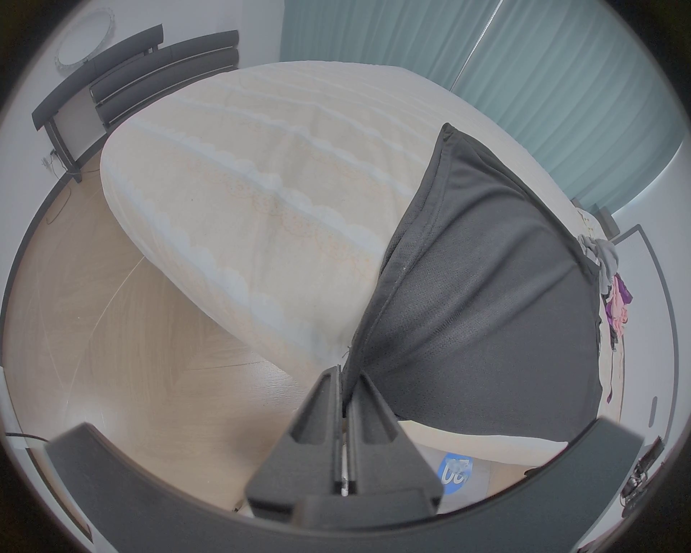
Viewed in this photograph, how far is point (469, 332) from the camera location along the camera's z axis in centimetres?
13.2

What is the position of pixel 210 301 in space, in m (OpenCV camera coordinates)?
(-0.097, 0.018, 0.116)

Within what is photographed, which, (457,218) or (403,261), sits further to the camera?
(457,218)

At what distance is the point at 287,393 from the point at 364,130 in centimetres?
58.3

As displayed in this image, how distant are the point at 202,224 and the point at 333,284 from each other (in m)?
0.103

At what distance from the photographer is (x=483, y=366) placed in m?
0.130

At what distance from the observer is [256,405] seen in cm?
40.6

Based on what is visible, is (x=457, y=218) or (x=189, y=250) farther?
(x=457, y=218)

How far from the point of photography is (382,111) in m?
0.240

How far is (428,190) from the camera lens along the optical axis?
16.7cm

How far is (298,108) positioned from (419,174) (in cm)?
17.6

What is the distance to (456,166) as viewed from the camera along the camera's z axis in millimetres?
201

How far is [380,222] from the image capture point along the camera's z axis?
14.2 cm

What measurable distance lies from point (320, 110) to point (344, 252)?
0.217 m

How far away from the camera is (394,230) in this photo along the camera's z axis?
0.141m

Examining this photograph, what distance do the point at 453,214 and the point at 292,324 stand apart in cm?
17.0

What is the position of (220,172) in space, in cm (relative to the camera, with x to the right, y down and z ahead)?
(-10.4, -8.6, 12.4)

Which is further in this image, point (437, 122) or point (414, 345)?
point (437, 122)

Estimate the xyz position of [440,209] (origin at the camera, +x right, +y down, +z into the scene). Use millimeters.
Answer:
(89, -63, 159)

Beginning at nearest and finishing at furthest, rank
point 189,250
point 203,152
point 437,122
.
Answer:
point 189,250 < point 203,152 < point 437,122

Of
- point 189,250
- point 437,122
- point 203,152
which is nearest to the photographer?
point 189,250

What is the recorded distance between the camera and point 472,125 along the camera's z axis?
1.287ft

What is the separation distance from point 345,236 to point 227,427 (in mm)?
583
